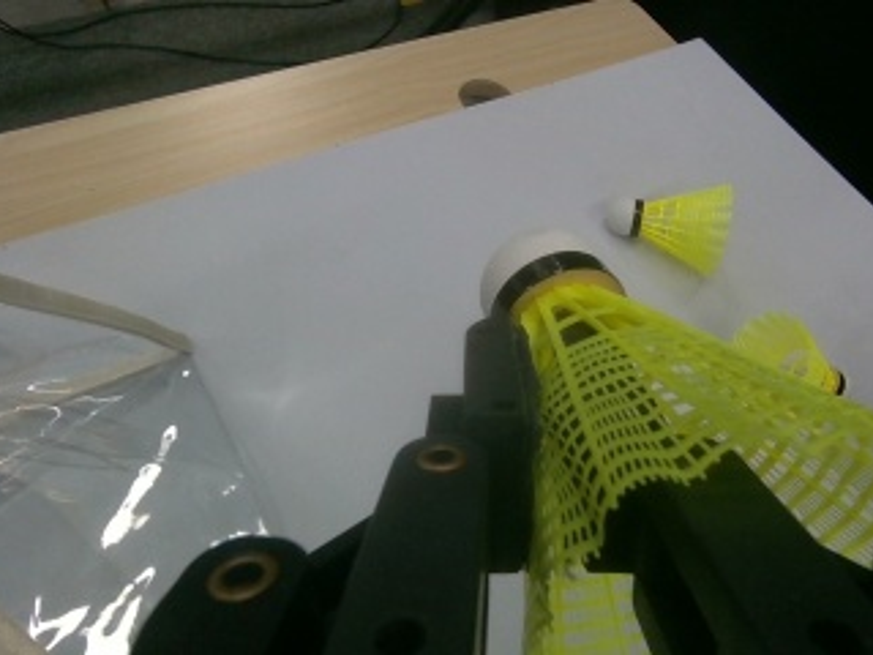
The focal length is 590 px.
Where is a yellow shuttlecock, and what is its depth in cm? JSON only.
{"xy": [773, 337], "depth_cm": 38.2}
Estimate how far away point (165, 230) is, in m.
0.350
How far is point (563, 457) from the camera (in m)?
0.083
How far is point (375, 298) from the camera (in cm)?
36.2
